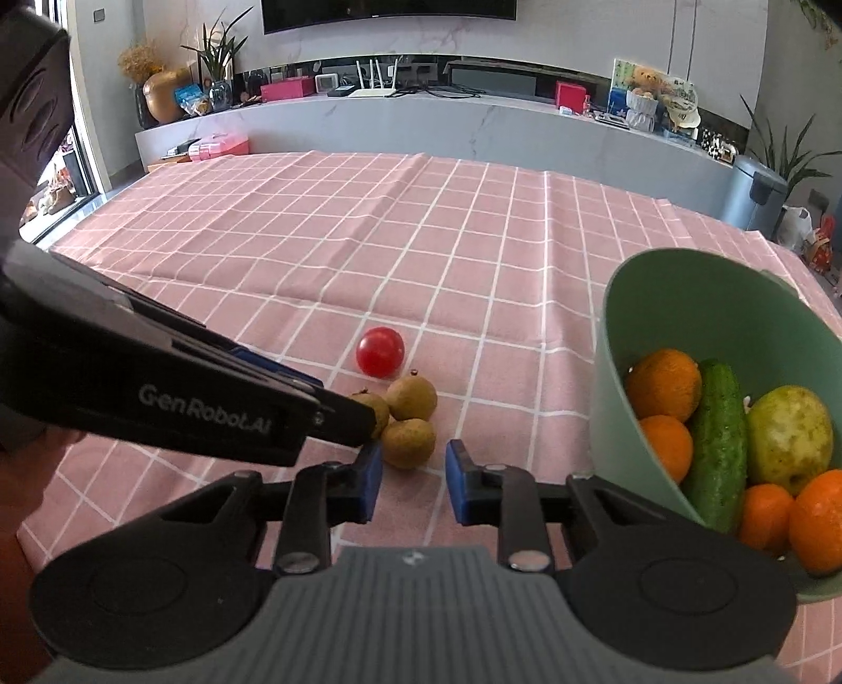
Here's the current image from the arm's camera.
When painting this scene from back to front, would the red cherry tomato at pixel (x=380, y=351) be painted after the cucumber at pixel (x=719, y=442)?
(A) no
(B) yes
Answer: (A) no
If the two objects were slid sideways until they lined up along the camera's line of sight, which would block the other from view, the red cherry tomato at pixel (x=380, y=351) or the cucumber at pixel (x=719, y=442)?
(A) the red cherry tomato
(B) the cucumber
Answer: (B) the cucumber
If the robot turned its wrist camera as little as possible so that the green bowl at pixel (x=611, y=369) just slipped out of view, would it turn left or right?
(A) right
(B) left
Answer: (B) left
If a cloth were dragged sideways across the view toward the right, which would be the final one it met, the red cherry tomato at pixel (x=380, y=351) or the cucumber at pixel (x=719, y=442)?
(A) the cucumber
(B) the red cherry tomato
Answer: (A) the cucumber
Is the part of the green bowl at pixel (x=611, y=369) lost if only the left half of the frame is kept?
(A) yes
(B) no
Answer: (A) yes
A person stands in front of the camera, facing it. Which of their hands, left or right, is farther from the cucumber at pixel (x=719, y=442)?
(A) left
(B) right
Answer: (B) right
